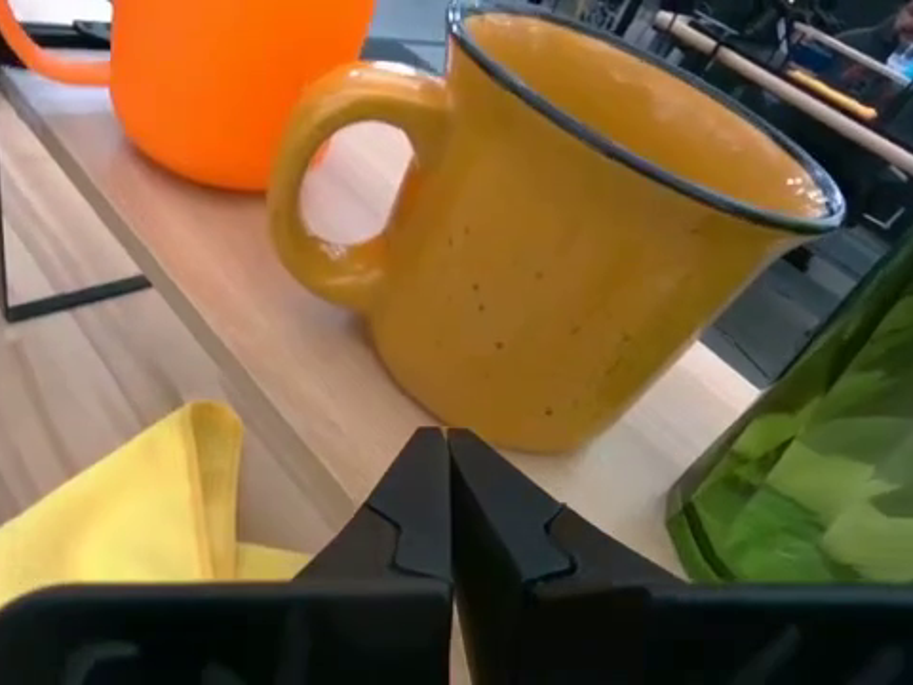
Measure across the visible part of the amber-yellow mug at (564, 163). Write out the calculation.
Physical span ≈ 12.8 cm
Edges: (372, 332), (674, 68)
Span in the image = √((674 - 372)² + (332 - 68)²) = 401 px
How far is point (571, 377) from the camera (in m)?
0.169
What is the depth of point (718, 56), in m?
2.273
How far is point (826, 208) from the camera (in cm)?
15.0
